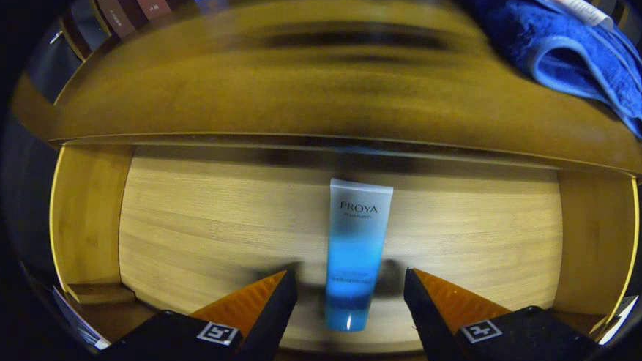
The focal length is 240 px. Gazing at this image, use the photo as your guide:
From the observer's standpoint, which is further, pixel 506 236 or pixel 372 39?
pixel 506 236

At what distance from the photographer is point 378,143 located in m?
0.071

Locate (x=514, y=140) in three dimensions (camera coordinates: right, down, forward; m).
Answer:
(0.069, -0.017, 0.065)

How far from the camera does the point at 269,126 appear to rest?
0.077 metres

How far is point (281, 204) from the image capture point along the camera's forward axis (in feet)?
0.510

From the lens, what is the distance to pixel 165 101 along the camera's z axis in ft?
0.293

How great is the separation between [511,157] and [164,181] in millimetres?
229

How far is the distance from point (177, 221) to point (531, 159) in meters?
0.226

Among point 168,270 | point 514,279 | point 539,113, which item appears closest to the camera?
point 539,113

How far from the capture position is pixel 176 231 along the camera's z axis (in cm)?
16.6

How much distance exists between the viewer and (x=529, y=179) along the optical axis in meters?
0.133

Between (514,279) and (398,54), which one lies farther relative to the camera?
(514,279)

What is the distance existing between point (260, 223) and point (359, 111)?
0.372 feet

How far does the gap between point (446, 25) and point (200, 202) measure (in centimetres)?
20.7

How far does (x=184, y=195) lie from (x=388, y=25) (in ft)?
0.617

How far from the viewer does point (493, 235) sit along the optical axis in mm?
134

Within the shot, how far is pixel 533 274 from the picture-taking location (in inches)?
4.84

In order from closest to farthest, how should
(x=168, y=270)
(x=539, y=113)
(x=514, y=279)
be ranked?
(x=539, y=113) < (x=514, y=279) < (x=168, y=270)

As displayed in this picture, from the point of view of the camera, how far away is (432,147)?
0.228ft

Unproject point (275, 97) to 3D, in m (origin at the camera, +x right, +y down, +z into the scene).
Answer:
(-0.017, -0.034, 0.081)

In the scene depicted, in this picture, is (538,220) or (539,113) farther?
(538,220)

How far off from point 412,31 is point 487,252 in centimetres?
16.9

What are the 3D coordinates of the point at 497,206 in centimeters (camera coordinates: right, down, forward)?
(12.3, 2.2, 13.5)
